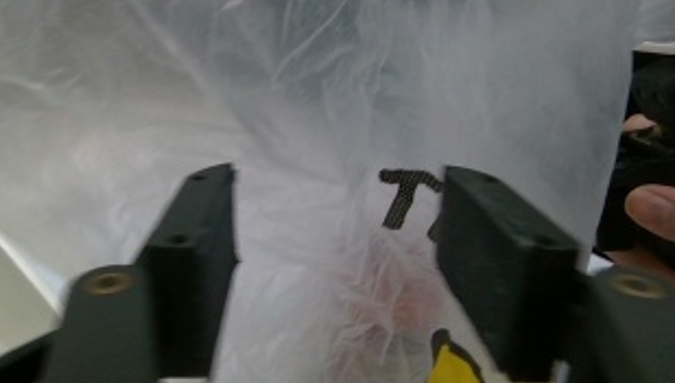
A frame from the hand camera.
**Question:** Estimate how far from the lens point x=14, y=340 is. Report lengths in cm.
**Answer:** 23.2 cm.

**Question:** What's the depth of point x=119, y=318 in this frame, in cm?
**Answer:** 6.1 cm.

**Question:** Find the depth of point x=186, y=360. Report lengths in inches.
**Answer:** 3.2 in.

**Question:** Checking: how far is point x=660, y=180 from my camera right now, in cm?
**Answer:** 27.0 cm.

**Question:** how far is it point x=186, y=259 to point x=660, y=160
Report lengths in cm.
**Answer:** 27.4 cm.

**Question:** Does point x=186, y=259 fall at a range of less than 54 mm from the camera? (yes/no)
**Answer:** No.

